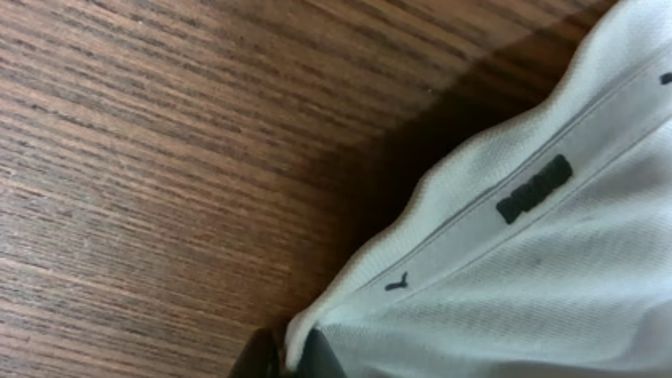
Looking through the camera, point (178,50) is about 0.080 m away.
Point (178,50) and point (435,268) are 0.058 m apart.
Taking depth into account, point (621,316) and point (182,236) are 0.084 m apart.
